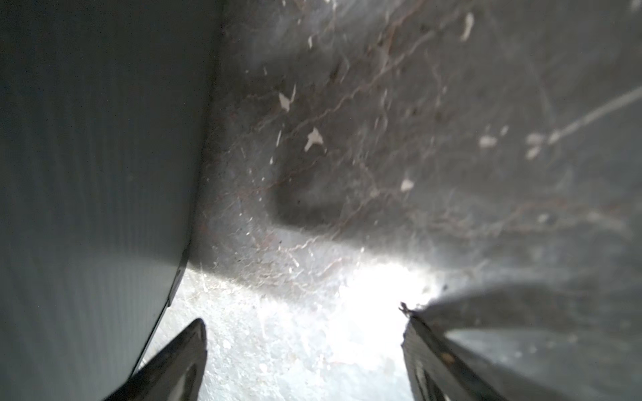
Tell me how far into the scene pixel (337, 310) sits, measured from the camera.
11.9 cm.
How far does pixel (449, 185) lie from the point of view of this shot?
7.8 cm.
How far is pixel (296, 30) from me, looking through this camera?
10.2 cm.
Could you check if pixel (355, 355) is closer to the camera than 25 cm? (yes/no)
Yes.
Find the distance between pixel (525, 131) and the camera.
6.4 cm.
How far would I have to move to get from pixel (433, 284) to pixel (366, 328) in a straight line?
4.2 cm.
